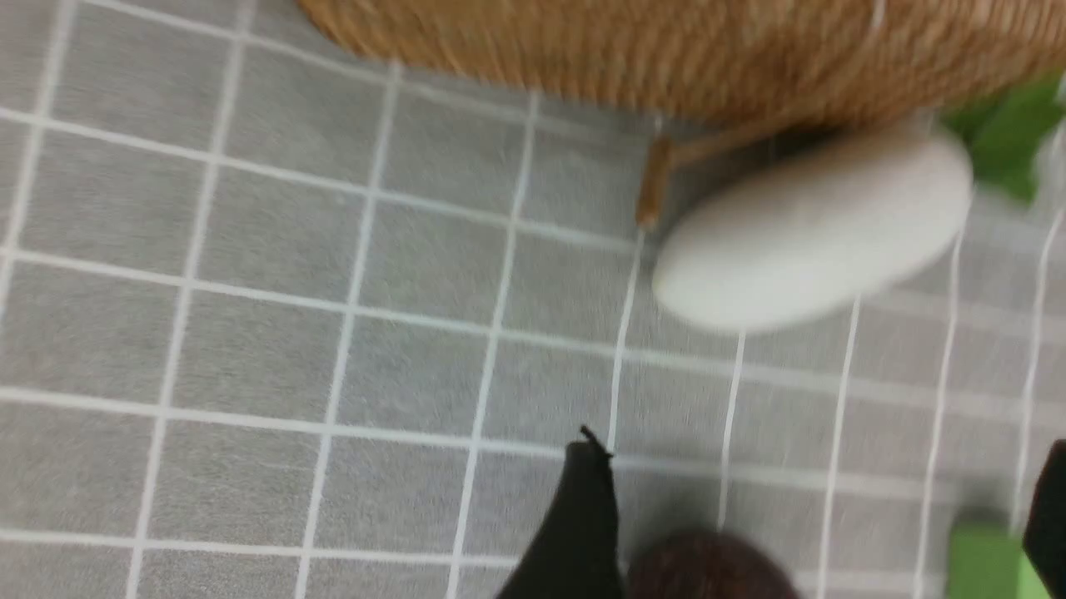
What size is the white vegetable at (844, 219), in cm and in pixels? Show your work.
Real size ≈ 12.0 cm
Edges: (660, 302), (969, 164)
Apparent size = √((969 - 660)² + (302 - 164)²) = 338 px
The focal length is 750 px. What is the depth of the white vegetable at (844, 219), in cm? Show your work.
Distance = focal length · real size / apparent size = 750 · 12.0 / 338 = 26.6 cm
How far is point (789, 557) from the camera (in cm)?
29.3
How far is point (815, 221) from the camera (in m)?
0.243
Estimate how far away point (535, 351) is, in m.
0.265
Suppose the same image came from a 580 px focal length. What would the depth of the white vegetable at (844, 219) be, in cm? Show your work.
Distance = focal length · real size / apparent size = 580 · 12.0 / 338 = 20.6 cm
